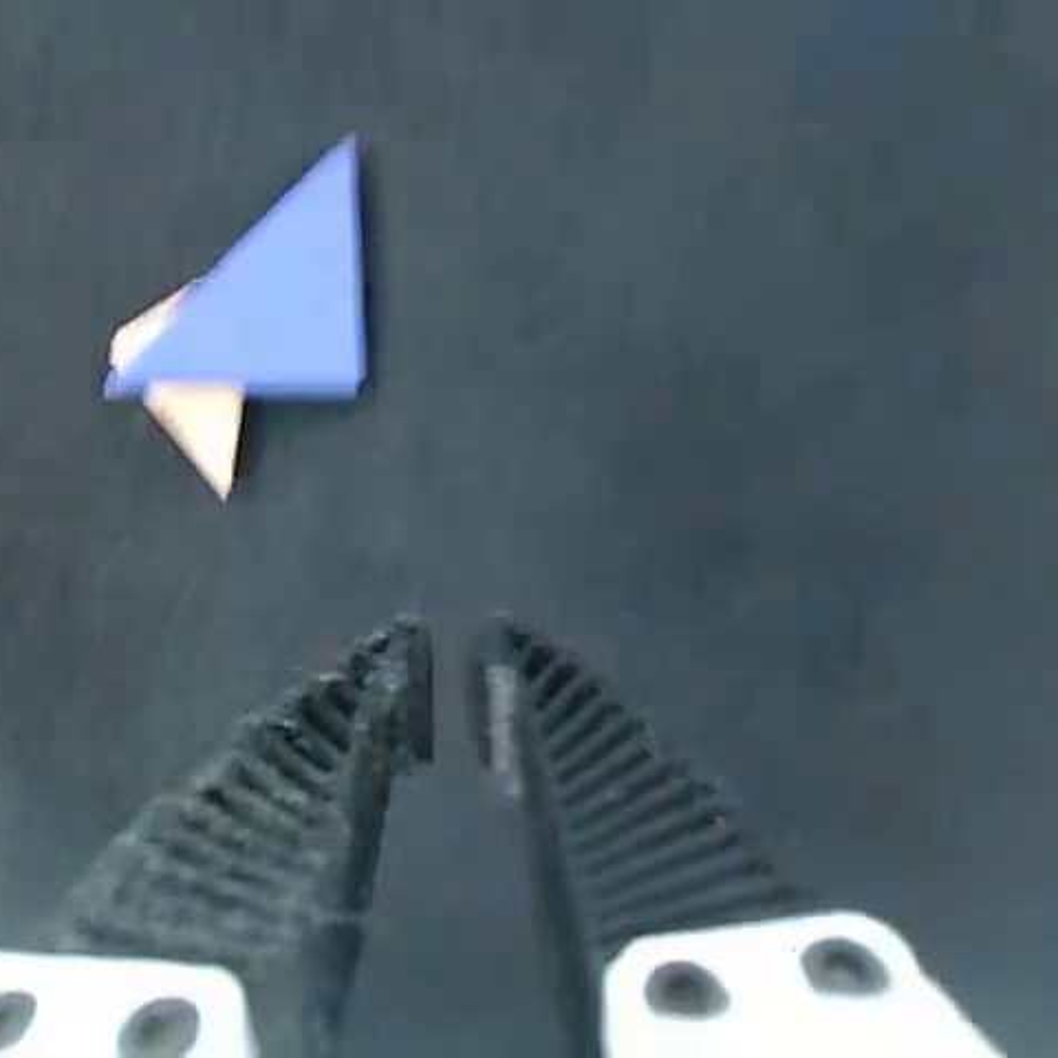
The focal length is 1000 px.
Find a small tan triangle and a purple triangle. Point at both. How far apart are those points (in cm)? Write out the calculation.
Small tan triangle: pixel (201, 413), depth ≈ 19.3 cm
Purple triangle: pixel (272, 320), depth ≈ 19.6 cm
Gap in the image plane ≈ 2.2 cm
Depth gap = 19.6 - 19.3 = 0.3 cm
Total distance = √(gap in the image plane² + depth gap²) = √(2.2² + 0.3²) = 2.2 cm
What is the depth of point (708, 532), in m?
0.221
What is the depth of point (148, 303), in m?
0.196
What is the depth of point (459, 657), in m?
0.211
